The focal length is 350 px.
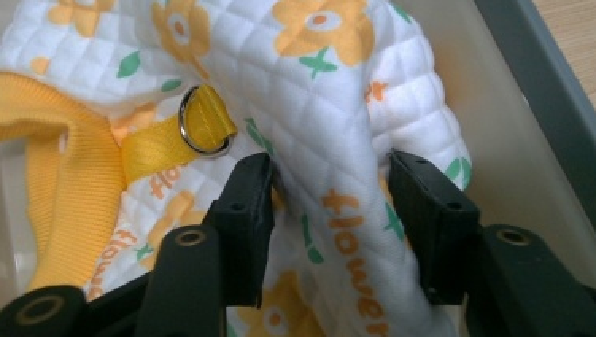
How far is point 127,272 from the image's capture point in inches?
3.73

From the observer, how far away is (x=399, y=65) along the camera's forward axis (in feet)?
0.31

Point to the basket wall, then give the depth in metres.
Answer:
[531, 72], 0.090 metres

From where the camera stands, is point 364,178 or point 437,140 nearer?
point 364,178

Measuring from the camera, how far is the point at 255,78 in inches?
3.21

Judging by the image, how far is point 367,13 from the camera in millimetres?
86

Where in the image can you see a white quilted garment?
[325,89]

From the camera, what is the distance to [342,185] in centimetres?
7.0

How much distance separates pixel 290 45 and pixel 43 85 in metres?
0.11

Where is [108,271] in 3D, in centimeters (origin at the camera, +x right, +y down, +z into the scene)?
(-6.0, 3.2, 10.9)

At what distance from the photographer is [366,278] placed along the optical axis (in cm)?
7.3

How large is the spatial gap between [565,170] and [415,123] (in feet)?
0.13

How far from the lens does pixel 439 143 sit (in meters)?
0.10

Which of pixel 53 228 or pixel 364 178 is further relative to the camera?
pixel 53 228

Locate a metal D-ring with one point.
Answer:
(201, 120)

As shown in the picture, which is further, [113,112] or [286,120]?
[113,112]

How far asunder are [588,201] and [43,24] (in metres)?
0.19

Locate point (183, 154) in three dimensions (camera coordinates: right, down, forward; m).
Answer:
(-0.042, -0.005, 0.125)

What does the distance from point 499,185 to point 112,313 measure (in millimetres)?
110

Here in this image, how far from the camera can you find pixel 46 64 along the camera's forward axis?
0.13 meters
